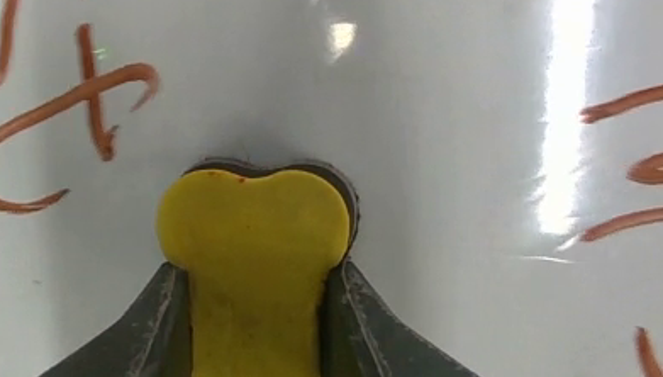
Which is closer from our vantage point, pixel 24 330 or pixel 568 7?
pixel 568 7

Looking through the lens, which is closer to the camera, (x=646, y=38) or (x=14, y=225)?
(x=646, y=38)

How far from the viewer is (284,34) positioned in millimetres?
142

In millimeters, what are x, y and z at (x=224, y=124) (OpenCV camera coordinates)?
(-22, -13, 148)

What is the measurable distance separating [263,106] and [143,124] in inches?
1.01

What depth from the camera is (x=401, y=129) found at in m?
0.145

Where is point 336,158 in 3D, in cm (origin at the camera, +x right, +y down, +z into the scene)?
(0.1, -0.6, 14.8)

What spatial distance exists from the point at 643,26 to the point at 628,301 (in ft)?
0.176

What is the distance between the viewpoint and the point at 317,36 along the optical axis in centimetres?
14.2

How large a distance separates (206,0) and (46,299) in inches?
3.02

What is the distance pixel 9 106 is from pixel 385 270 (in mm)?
87

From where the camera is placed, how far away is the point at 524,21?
5.45 inches

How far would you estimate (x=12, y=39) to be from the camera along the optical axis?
0.147m

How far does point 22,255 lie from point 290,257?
0.066 meters

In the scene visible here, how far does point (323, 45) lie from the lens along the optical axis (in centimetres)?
14.2

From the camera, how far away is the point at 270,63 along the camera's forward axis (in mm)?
144

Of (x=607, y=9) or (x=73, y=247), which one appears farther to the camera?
(x=73, y=247)

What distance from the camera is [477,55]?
14.1 cm

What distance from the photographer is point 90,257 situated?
15.8 cm

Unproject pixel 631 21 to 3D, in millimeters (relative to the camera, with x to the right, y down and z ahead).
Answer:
(54, -30, 137)

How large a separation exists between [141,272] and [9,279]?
3.2 cm
